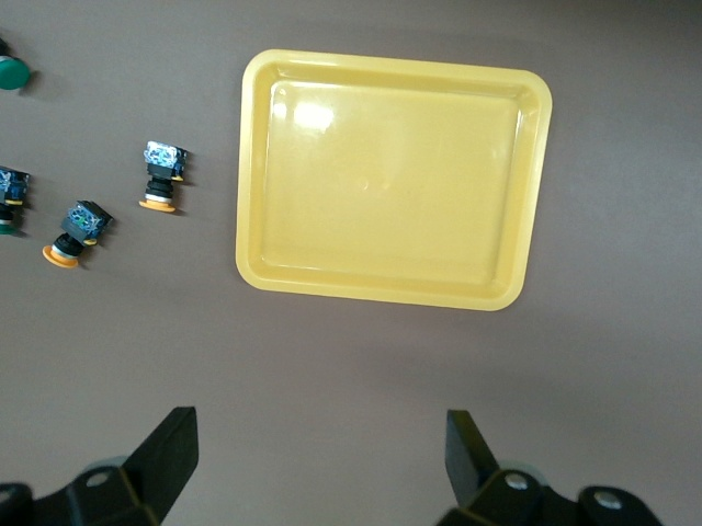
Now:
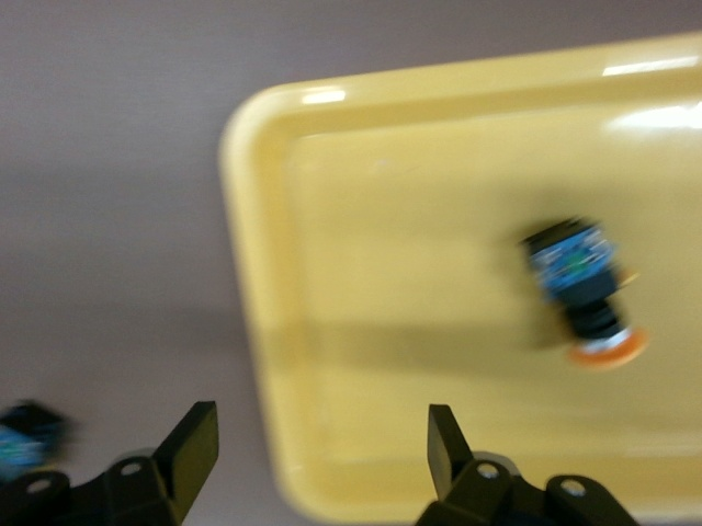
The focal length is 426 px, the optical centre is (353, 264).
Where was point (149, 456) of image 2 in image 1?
on the gripper
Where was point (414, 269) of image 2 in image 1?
[321, 156]
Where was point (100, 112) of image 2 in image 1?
[179, 46]
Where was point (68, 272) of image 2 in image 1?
[137, 127]
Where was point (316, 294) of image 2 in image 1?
[269, 161]
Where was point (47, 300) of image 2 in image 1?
[120, 141]
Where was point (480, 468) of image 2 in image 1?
on the gripper
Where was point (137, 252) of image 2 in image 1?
[179, 122]
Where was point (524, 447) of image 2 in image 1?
[365, 269]
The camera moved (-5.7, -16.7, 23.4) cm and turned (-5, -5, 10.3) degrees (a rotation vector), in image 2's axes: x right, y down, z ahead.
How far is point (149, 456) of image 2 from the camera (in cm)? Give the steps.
In image 1: it moves with the camera, so can't triangulate
Depth by eye ≈ 11.6 cm
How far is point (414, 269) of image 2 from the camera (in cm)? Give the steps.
In image 1: (321, 156)
Lens distortion: small
Corrected for the turn = (321, 156) rotated by (5, 5, -10.3) degrees = (335, 121)
Disparity in y = 121 − 269 = -148 px
Pixels from centre = 121 − 264 = -143 px
Depth = (focal length × move down − pixels from centre × move ahead) ÷ disparity = (426 × (-16.7) − (-143) × 23.4) ÷ (-148) = (-7114.2 − (-3346.2)) ÷ (-148) = -3768 ÷ (-148) = 25.5 cm
